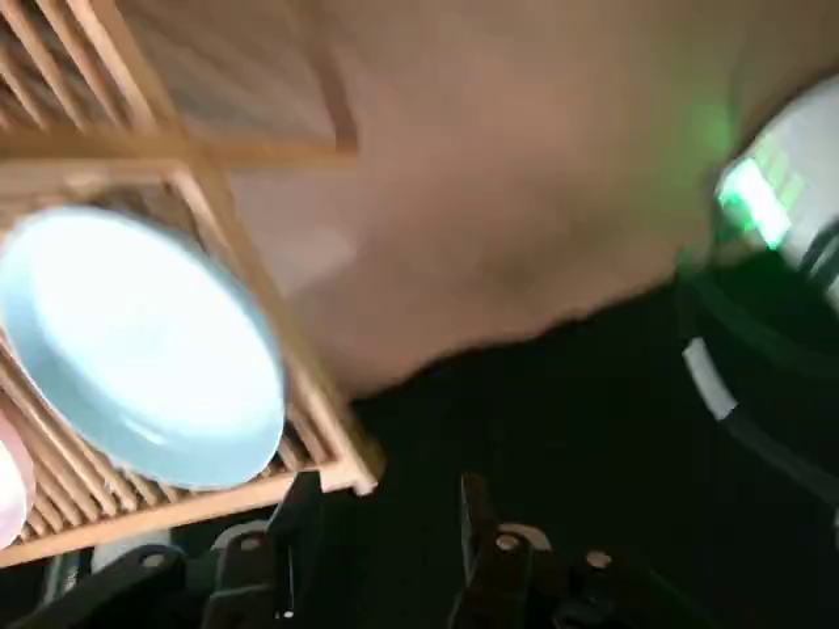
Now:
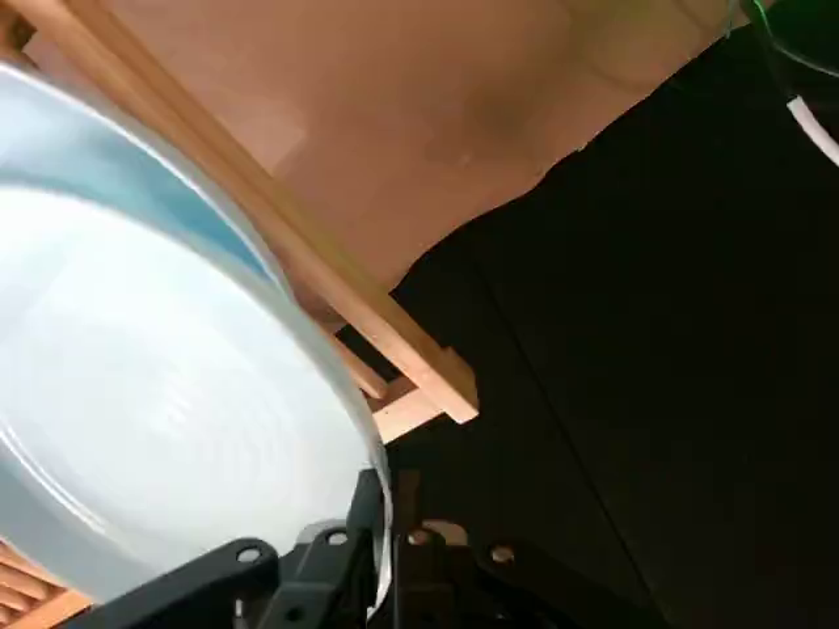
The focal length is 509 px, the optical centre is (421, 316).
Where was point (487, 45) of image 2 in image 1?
[501, 237]
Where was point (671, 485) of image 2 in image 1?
out of view
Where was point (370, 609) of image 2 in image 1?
on the gripper
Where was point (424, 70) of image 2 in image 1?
[451, 243]
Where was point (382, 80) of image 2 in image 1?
[419, 242]
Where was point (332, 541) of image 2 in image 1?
on the gripper
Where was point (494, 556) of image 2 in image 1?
on the gripper
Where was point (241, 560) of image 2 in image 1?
on the gripper
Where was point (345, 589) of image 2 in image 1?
on the gripper
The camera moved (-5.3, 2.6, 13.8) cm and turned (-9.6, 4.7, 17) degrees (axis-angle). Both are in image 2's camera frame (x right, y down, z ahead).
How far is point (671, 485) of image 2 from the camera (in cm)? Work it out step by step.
Match in image 1: out of view, so can't triangulate
Depth ≈ 59.1 cm
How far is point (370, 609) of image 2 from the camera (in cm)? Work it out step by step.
Match in image 1: it moves with the camera, so can't triangulate
Depth ≈ 11.8 cm
